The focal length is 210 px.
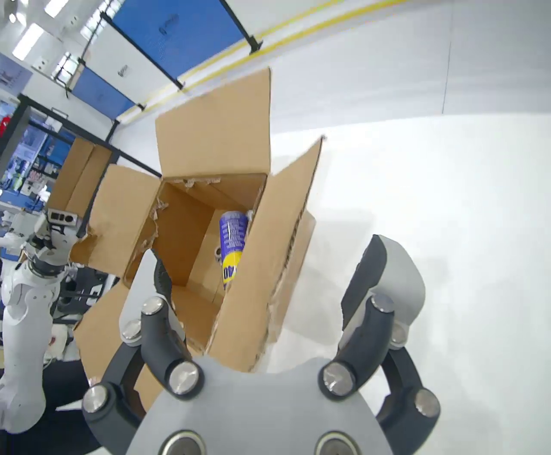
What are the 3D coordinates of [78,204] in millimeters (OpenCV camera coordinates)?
(-721, -73, 743)

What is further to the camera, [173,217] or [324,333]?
[173,217]

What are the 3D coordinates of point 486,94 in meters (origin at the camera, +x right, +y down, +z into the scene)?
(0.934, -0.571, 0.827)

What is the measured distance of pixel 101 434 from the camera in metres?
0.055

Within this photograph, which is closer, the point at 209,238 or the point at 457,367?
the point at 457,367

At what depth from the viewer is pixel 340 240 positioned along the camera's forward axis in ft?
1.173

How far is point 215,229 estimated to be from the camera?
1.778 ft

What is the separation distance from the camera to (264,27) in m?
1.894

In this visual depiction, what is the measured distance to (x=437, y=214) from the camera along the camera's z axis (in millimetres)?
290

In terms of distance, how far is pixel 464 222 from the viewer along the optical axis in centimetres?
27.0

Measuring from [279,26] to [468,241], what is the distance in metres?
2.496

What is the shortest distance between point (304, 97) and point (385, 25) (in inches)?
27.72

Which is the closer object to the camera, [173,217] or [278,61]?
[173,217]

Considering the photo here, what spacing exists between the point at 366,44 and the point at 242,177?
165.6 centimetres

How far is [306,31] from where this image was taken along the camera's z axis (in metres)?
1.694

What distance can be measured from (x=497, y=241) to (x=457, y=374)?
167 mm

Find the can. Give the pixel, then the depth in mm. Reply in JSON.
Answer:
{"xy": [233, 246], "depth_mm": 404}

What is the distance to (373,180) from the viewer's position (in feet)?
1.174
